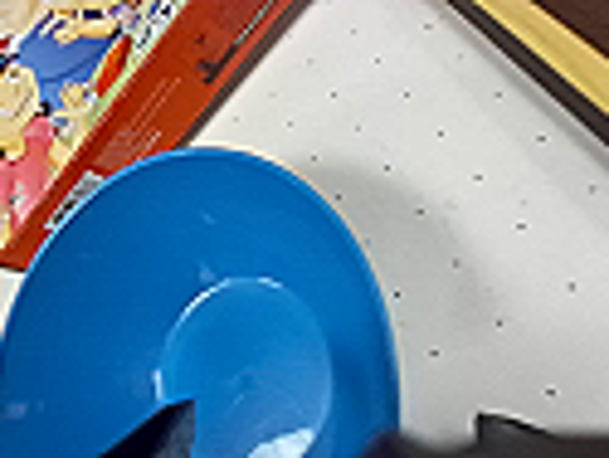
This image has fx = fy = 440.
- Which is the more faraway one, the spot at pixel (314, 416) or the spot at pixel (416, 46)?
- the spot at pixel (416, 46)
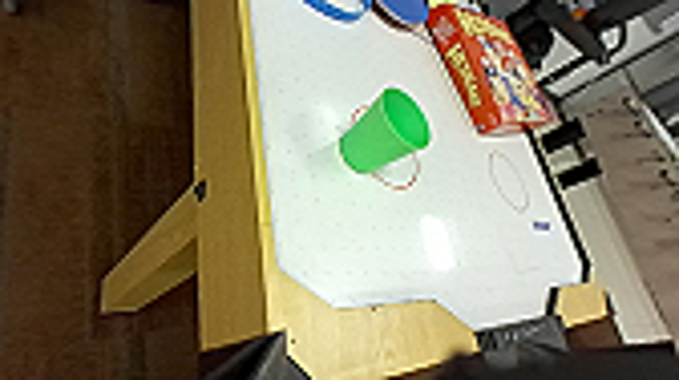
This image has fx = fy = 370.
- Which is the more faraway one, the spot at pixel (26, 276) or the spot at pixel (337, 289)?
- the spot at pixel (26, 276)
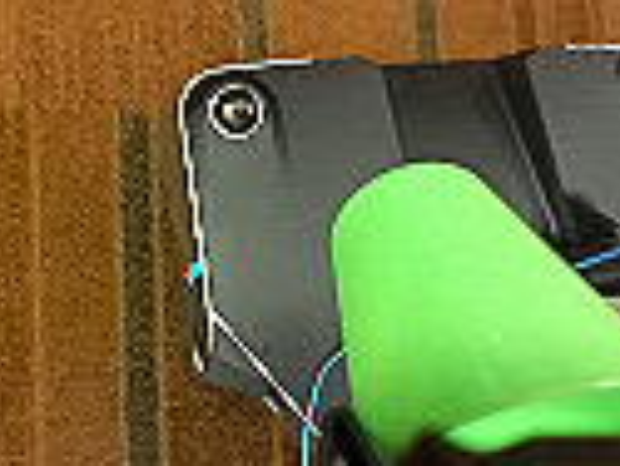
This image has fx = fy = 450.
- Which is the more faraway one, the spot at pixel (359, 344) or the spot at pixel (448, 339)?
- the spot at pixel (359, 344)
